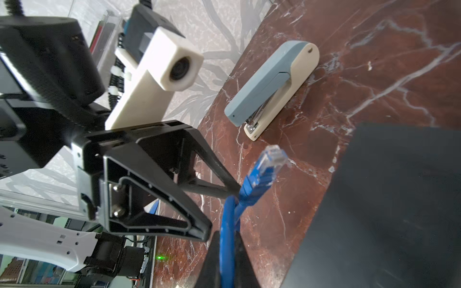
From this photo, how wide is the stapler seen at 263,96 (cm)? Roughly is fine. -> Approximately 6 cm
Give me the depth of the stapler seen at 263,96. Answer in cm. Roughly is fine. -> Approximately 24 cm
